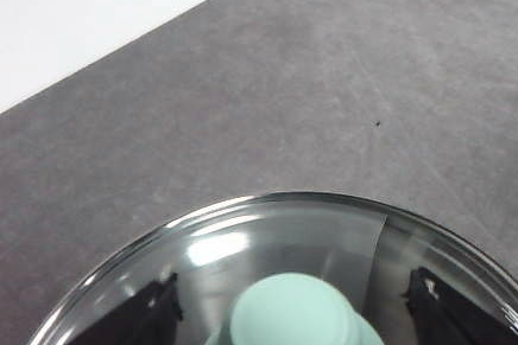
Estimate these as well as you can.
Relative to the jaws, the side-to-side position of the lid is 0.9 in to the right.
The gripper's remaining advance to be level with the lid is 2.7 in.
